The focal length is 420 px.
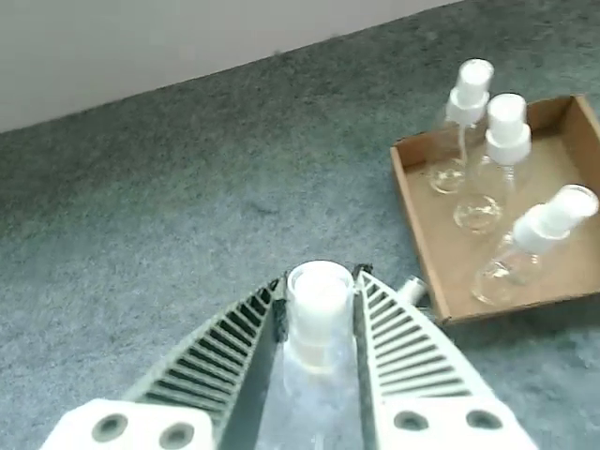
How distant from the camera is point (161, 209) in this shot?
1.433ft

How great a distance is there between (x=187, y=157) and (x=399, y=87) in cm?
23.1

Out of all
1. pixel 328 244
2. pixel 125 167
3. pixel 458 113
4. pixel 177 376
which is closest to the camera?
pixel 177 376

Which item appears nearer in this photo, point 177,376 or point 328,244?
point 177,376

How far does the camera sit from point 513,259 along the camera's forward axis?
0.881ft

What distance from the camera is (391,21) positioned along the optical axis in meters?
0.458

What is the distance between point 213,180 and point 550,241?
31.0 centimetres

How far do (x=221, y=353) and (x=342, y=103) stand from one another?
372 millimetres

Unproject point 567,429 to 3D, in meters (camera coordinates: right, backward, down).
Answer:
(0.187, -0.294, 0.143)

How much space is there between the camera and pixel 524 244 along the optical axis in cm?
23.9

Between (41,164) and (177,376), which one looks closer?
(177,376)

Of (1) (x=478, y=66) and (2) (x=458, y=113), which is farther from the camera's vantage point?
(2) (x=458, y=113)

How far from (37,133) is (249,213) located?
1.002ft

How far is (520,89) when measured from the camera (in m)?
0.395

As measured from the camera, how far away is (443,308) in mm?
302

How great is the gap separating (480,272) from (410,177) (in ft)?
0.338

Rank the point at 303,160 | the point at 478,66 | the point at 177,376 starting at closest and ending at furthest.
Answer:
the point at 177,376
the point at 478,66
the point at 303,160

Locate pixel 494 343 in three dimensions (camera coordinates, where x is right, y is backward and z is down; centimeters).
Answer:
(14.8, -32.4, 9.1)

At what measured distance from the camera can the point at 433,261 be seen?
35.4 centimetres

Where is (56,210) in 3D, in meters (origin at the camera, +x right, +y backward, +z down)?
(-0.267, -0.466, -0.015)

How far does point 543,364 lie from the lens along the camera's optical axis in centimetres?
31.2

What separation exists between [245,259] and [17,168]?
1.044ft

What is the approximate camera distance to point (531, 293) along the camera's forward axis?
1.081 ft
